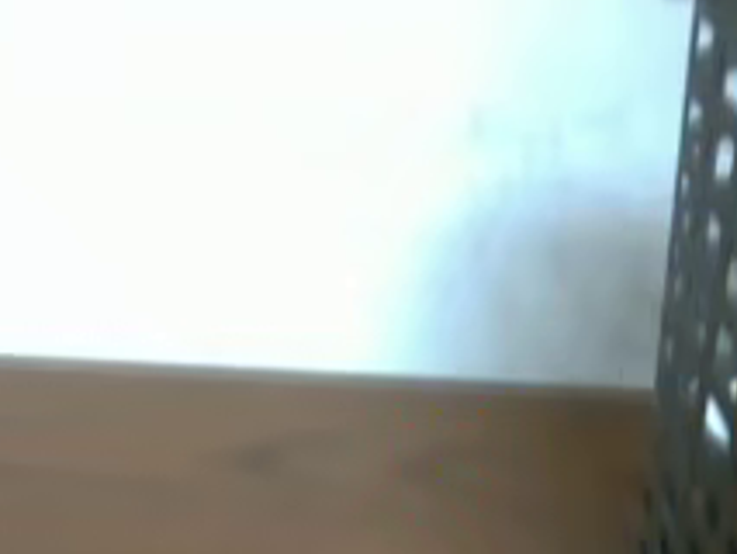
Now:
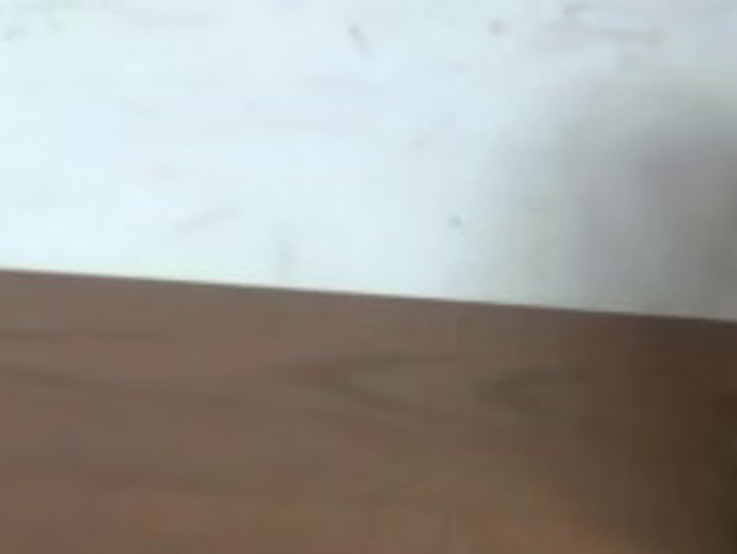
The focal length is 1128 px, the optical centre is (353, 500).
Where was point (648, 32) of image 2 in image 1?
[546, 135]
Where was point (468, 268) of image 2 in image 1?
[388, 345]
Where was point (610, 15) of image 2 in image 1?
[511, 120]
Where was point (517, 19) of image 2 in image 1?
[425, 123]
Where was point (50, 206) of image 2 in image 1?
out of view
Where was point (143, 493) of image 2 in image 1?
out of view
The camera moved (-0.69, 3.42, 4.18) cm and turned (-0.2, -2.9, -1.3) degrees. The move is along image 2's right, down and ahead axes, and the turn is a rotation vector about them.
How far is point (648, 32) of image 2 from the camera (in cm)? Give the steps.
In image 1: (546, 135)
Lens distortion: small
With the camera's turn undone = (546, 135) rotated by (0.2, 2.9, 1.3) degrees = (614, 132)
Shift in y = 132 - 32 = 100 px
Pixels from centre = 132 - 500 = -368 px
Depth = (focal length * move down - pixels from centre * move ahead) / shift = (1128 * 3.42 - (-368) * 4.18) / 100 = (3857.76 - (-1538.24)) / 100 = 5396 / 100 = 54.0 cm
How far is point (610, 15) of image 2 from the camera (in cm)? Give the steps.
In image 1: (511, 120)
Lens distortion: small
With the camera's turn undone = (511, 120) rotated by (0.2, 2.9, 1.3) degrees = (579, 117)
Shift in y = 117 - 15 = 102 px
Pixels from centre = 117 - 500 = -383 px
Depth = (focal length * move down - pixels from centre * move ahead) / shift = (1128 * 3.42 - (-383) * 4.18) / 102 = (3857.76 - (-1600.94)) / 102 = 5458.7 / 102 = 53.5 cm
